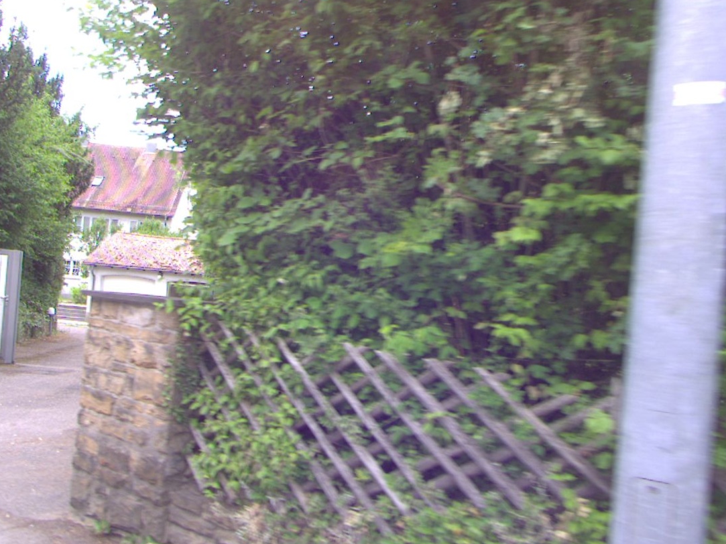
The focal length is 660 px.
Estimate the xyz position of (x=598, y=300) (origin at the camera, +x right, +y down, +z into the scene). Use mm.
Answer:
(986, 118, 2789)

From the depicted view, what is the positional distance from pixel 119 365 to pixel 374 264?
1646 millimetres

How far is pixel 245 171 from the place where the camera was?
3.44 m

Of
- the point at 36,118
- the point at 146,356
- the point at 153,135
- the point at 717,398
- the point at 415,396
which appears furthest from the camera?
the point at 36,118

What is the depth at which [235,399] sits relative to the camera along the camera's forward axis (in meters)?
3.49

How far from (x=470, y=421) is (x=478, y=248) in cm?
83

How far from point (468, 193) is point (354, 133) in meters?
0.70

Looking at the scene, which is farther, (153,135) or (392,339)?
(153,135)

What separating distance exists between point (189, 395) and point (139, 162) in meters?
48.5

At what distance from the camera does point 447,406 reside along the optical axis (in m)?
2.59

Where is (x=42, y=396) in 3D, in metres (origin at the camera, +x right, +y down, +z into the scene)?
(-3.88, 1.46, 7.87)

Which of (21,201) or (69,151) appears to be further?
(69,151)

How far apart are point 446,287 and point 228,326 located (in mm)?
1322

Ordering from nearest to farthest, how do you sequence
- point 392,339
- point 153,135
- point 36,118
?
point 392,339 < point 153,135 < point 36,118

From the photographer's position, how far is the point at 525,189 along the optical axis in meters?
3.27

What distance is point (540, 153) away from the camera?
8.74 feet

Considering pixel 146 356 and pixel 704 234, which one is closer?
pixel 704 234

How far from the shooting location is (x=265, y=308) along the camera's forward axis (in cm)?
340

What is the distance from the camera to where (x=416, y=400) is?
8.92 ft

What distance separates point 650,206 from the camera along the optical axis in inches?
82.5

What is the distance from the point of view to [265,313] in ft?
11.2

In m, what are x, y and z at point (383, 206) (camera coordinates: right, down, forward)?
(0.09, -0.30, 3.19)

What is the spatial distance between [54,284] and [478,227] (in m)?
18.1
